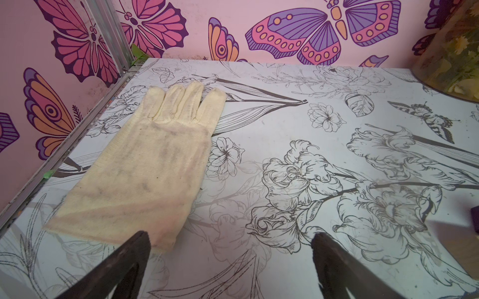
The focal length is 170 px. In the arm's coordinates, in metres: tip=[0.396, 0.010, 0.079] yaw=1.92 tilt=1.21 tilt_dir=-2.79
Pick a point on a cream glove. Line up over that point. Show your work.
Cream glove: at (145, 166)
Spot straight below the gripper: (231, 265)
Error right in the image ≈ -0.102 m
Error up in the image ≈ 0.093 m
Image right, in the arm's axes = (cos(yaw), sin(yaw)) = (cos(1.92), sin(1.92)) = (-0.342, 0.940)
Image up, in the arm's axes = (-sin(yaw), cos(yaw)) = (-0.940, -0.342)
Move = error right * image right + error up * image up = -0.102 * (-0.342, 0.940) + 0.093 * (-0.940, -0.342) = (-0.053, -0.128) m
New position = tip + move = (0.396, 0.010) + (-0.053, -0.128) = (0.343, -0.118) m
Distance to move = sqrt((-0.053)^2 + (-0.128)^2) = 0.139 m
Lined up to begin with (within 0.02 m)? 0.139 >= 0.02, so no
